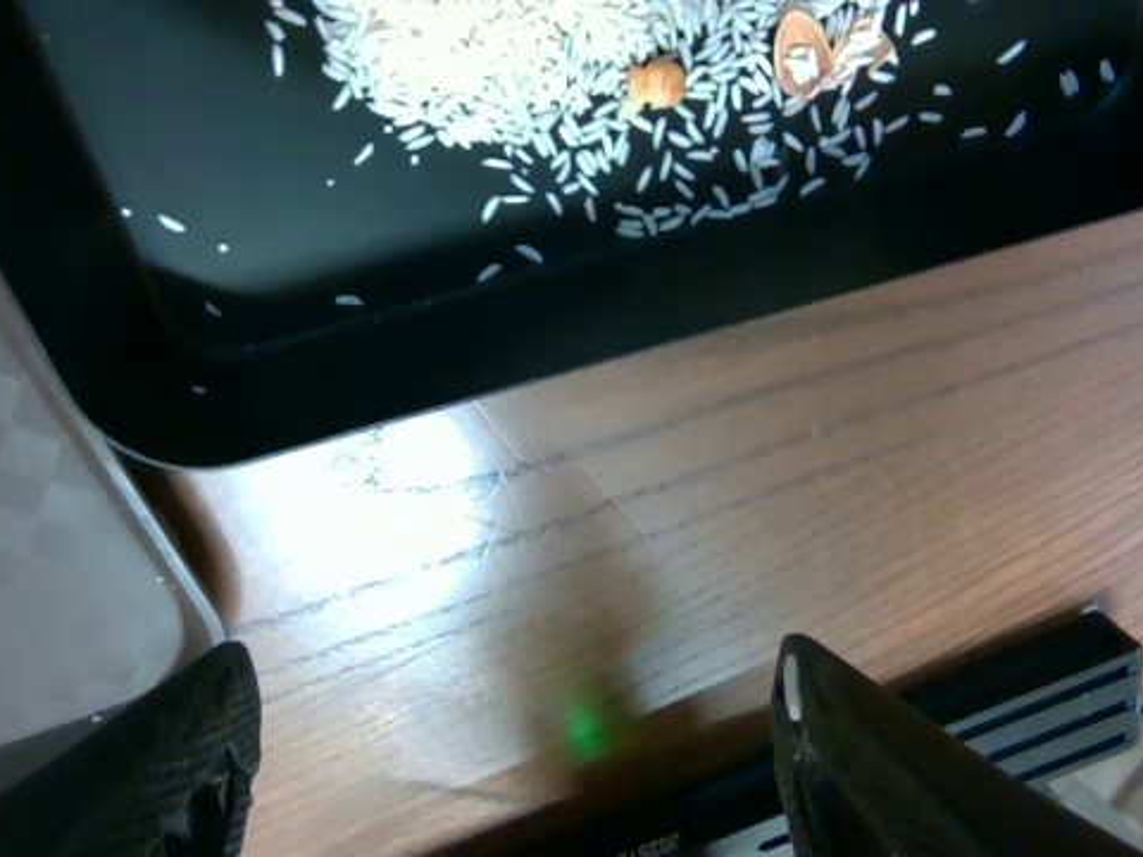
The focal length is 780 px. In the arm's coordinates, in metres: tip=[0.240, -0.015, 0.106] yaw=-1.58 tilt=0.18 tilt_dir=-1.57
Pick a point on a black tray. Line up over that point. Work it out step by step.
Black tray: at (91, 108)
Where the gripper would land: (422, 371)
Error right in the picture ≈ -0.068 m
Error up in the picture ≈ 0.065 m
Picture right, in the arm's axes = (cos(yaw), sin(yaw)) = (cos(-1.58), sin(-1.58)) = (-0.009, -1.000)
Picture up, in the arm's axes = (-sin(yaw), cos(yaw)) = (1.000, -0.009)
Move = error right × picture right + error up × picture up = -0.068 × (-0.009, -1.000) + 0.065 × (1.000, -0.009) = (0.066, 0.067) m
Target = tip + move = (0.240, -0.015) + (0.066, 0.067) = (0.306, 0.052) m
Length of the move = √(0.066² + 0.067²) = 0.094 m
Lined up before moving (within 0.02 m)? 0.094 ≥ 0.02, so no
